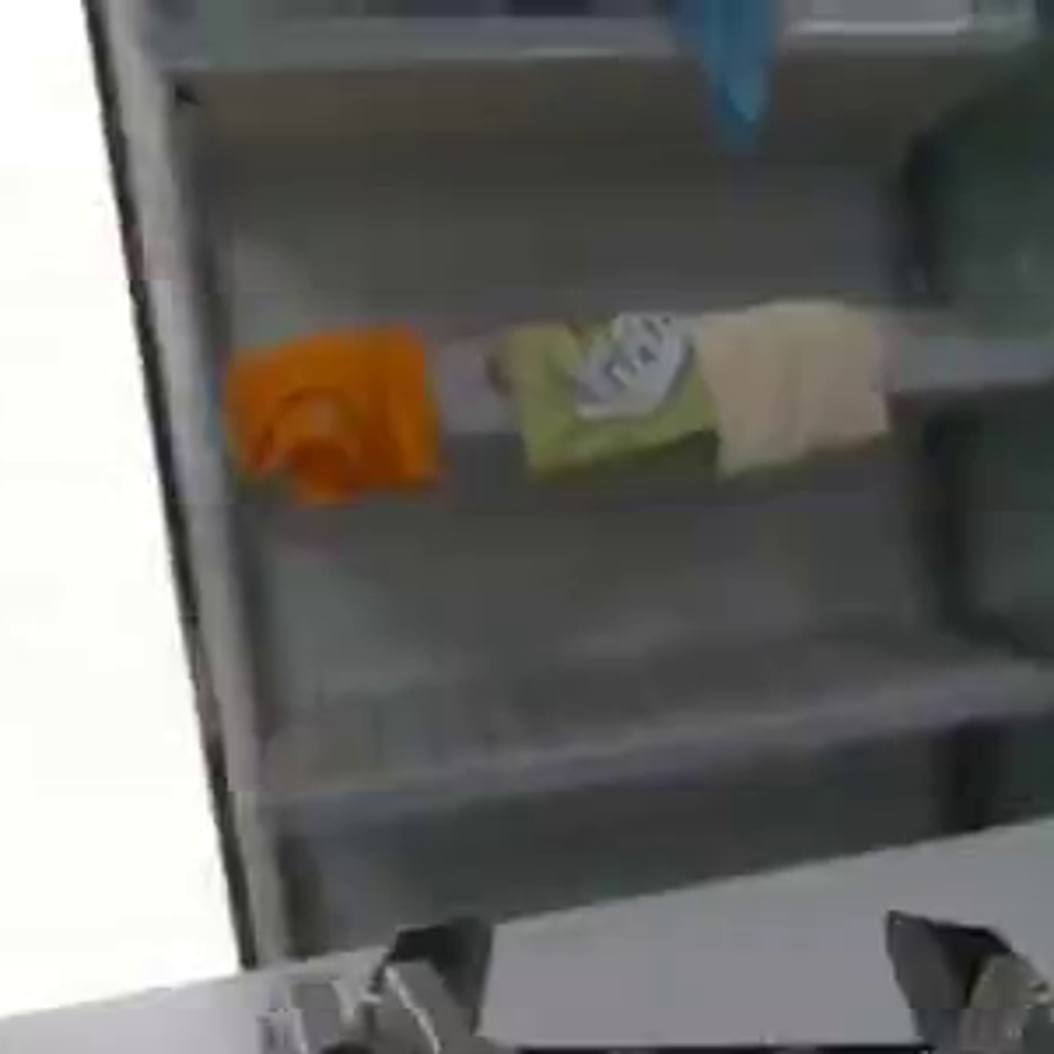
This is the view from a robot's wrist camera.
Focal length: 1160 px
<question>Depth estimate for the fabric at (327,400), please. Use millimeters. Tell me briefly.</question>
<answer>From the viewpoint of this photo, the fabric at (327,400) is 1049 millimeters away.</answer>
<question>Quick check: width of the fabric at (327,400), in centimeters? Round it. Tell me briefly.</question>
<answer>The physical width of the fabric at (327,400) comes out to 18 centimeters.</answer>
